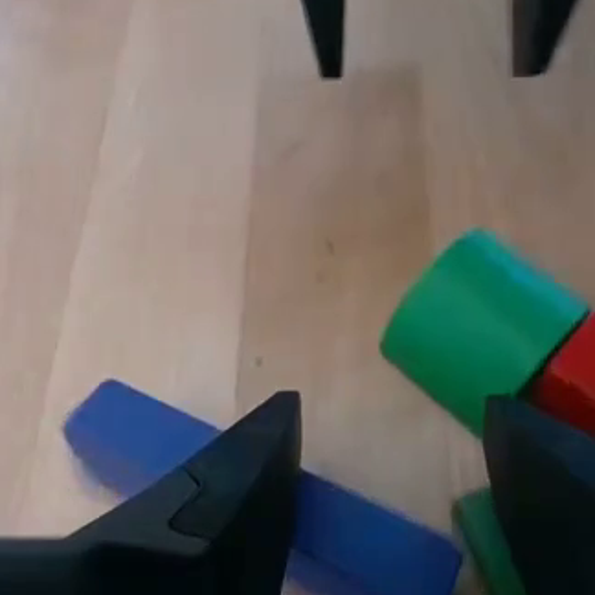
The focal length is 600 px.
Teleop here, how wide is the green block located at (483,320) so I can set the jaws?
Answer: 0.029 m.
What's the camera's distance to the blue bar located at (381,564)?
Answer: 0.097 m.
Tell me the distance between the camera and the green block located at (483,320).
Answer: 0.118 m.
